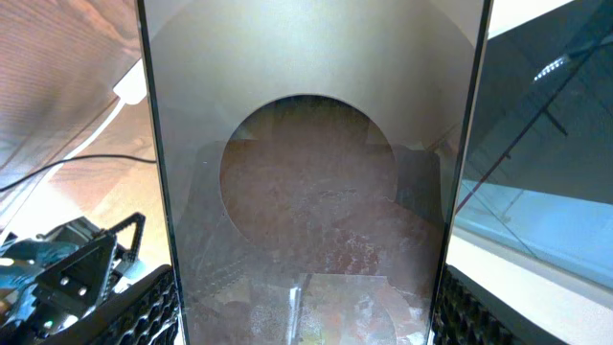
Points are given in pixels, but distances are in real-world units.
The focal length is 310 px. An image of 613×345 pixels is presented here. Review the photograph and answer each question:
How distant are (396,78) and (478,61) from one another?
20 millimetres

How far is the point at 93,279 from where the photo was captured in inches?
13.35

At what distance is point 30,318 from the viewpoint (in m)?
0.336

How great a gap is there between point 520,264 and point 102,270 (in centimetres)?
166.5

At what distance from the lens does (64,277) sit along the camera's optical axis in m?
0.333

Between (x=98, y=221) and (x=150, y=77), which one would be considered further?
(x=98, y=221)

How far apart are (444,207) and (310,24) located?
0.197ft

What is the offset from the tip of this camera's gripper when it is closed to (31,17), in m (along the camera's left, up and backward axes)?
(0.248, 0.173, -0.181)

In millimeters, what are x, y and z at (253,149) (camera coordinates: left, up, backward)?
(15, 6, -82)

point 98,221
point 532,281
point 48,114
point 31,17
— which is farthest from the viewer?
point 532,281

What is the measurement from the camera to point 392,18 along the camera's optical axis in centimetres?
7.3

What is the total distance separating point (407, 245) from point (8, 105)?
43.6cm

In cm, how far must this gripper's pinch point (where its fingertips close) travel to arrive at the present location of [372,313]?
2.3

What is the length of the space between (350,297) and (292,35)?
76 mm

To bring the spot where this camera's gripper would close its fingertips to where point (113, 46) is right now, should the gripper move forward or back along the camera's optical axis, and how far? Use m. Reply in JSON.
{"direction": "forward", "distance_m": 0.309}

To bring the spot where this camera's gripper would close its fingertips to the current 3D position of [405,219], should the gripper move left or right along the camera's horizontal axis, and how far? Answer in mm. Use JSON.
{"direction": "right", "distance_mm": 28}

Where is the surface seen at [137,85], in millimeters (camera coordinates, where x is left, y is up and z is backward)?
(275, 140, -495)

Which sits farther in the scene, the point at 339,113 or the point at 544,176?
the point at 544,176

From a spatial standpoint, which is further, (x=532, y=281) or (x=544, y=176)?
(x=532, y=281)

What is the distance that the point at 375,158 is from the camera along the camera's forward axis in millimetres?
83

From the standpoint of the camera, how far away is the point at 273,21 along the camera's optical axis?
2.89 inches

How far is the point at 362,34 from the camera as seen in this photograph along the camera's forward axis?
74mm

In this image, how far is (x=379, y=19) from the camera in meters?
0.073

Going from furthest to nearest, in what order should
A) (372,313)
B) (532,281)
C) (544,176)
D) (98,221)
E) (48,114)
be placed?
(532,281), (98,221), (544,176), (48,114), (372,313)

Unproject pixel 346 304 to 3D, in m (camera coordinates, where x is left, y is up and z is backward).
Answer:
(-0.011, -0.041, -0.096)

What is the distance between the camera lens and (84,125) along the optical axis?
0.490 meters

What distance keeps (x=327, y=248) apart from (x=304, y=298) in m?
0.018
